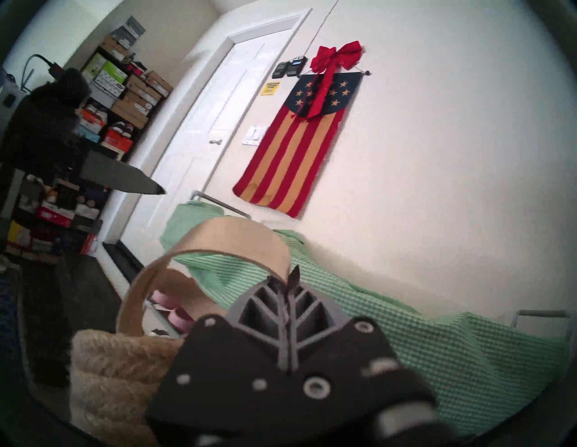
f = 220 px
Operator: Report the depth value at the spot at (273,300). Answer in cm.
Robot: 10.1 centimeters
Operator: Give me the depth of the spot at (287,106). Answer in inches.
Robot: 40.2 inches
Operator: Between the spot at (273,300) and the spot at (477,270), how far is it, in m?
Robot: 0.638 meters
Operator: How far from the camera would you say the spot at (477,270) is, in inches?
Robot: 19.3 inches
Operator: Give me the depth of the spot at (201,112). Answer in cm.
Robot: 159.8 centimeters
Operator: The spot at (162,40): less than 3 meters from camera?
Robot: yes
